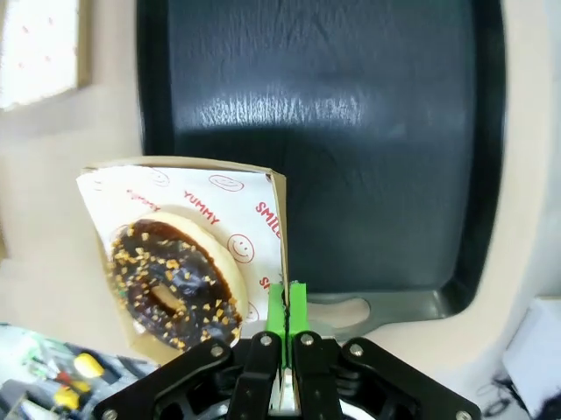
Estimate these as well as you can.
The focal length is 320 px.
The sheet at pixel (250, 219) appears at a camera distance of 5.6in.
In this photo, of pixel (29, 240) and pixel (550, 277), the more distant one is pixel (550, 277).
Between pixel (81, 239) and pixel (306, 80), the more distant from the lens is pixel (81, 239).
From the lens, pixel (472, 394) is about 60.4in away.
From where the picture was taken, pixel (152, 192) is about 5.8in away.
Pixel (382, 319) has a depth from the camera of 10.9in.
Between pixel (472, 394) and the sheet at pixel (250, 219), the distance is 85.6in.
